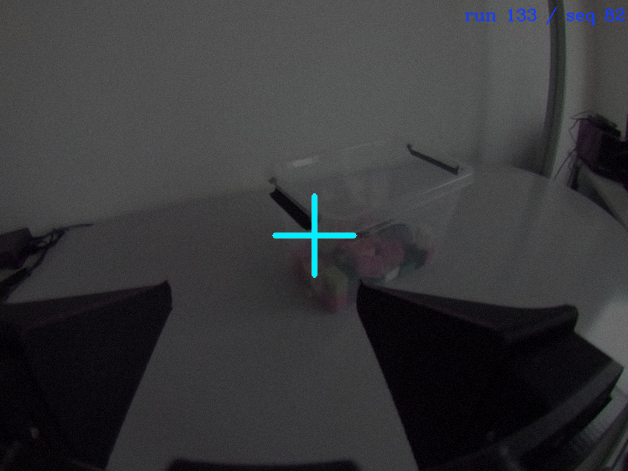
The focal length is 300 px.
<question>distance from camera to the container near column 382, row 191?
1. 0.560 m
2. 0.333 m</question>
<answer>1. 0.560 m</answer>
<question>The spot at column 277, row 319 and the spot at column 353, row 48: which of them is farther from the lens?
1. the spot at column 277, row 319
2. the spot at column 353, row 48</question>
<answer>2. the spot at column 353, row 48</answer>
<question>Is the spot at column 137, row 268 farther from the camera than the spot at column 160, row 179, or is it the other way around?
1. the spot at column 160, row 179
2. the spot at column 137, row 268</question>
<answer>1. the spot at column 160, row 179</answer>
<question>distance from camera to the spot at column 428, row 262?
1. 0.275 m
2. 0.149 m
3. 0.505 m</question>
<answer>3. 0.505 m</answer>
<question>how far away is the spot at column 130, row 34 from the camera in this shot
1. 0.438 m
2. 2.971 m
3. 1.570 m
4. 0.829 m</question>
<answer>1. 0.438 m</answer>
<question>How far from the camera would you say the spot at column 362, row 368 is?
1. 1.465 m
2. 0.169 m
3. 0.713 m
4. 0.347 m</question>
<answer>4. 0.347 m</answer>
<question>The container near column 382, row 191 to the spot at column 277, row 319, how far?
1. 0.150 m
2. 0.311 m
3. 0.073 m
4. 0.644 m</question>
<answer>2. 0.311 m</answer>
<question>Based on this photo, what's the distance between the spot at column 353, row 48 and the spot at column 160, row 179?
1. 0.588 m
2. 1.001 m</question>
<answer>1. 0.588 m</answer>
